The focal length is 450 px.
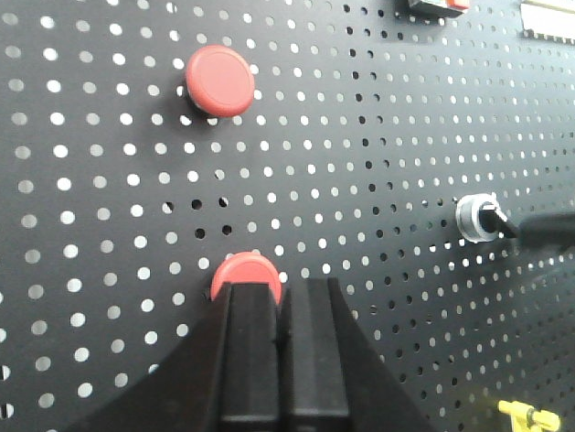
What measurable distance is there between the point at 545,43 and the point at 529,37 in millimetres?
26

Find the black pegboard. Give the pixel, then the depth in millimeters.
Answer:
(408, 153), 326 millimeters

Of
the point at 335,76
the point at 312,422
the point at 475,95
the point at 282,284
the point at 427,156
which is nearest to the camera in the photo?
the point at 312,422

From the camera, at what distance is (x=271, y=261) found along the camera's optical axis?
0.262m

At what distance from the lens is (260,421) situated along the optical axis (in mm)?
74

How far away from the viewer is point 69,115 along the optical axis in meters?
0.213

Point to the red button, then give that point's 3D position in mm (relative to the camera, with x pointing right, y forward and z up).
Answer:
(245,275), at (-21, 232, -30)

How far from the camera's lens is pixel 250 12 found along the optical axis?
0.269 m

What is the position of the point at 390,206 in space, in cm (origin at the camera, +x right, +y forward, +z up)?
(7.1, 31.2, 0.7)

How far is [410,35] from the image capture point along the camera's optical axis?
339 millimetres

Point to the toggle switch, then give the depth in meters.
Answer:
(478, 218), 0.336 meters

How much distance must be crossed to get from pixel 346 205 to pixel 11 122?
0.190 metres

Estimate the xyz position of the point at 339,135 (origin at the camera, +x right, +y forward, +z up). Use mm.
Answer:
(34, 295, 53)

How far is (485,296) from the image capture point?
0.359m

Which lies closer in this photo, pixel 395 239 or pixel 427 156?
pixel 395 239

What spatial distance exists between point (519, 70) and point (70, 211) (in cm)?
39.0

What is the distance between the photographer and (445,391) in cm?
32.8

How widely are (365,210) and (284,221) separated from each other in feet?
0.205

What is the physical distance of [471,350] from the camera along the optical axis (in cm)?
34.4

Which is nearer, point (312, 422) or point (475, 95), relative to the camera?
point (312, 422)
